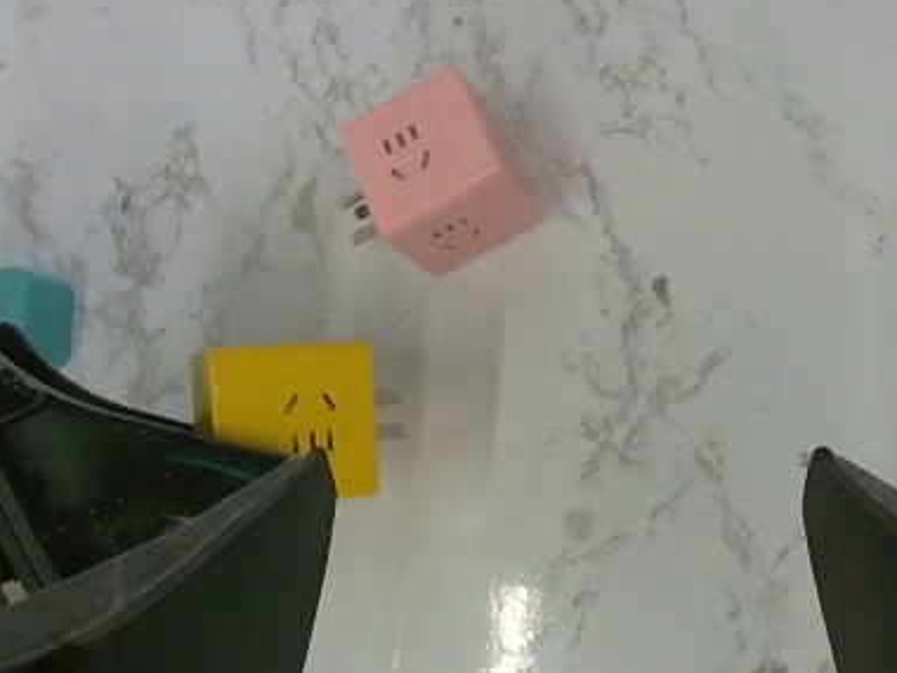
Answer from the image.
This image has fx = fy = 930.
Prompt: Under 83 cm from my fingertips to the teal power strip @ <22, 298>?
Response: yes

